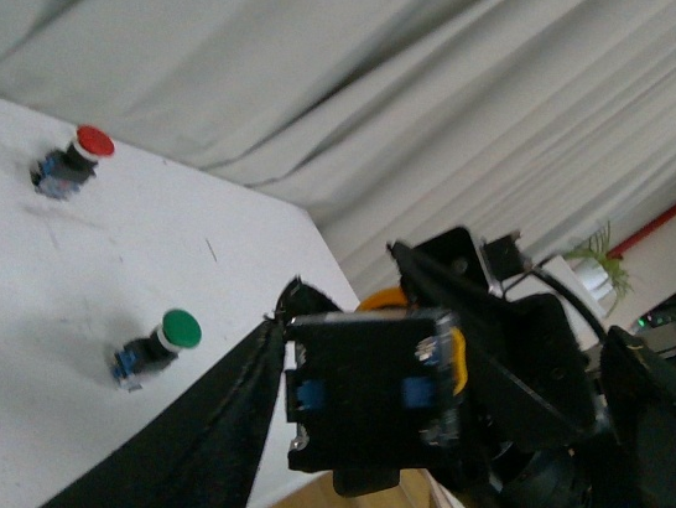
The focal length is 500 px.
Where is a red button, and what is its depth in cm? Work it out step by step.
Position in the image: (73, 159)
Opposite edges: (38, 192), (106, 135)
Span in pixels = √((106 - 38)² + (192 - 135)²) = 89 px
Actual span ≈ 8.4 cm
Depth = focal length · actual span / span in pixels = 500 · 8.4 / 89 = 47.2 cm
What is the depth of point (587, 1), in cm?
86.2
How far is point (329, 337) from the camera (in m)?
0.105
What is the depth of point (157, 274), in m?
0.539
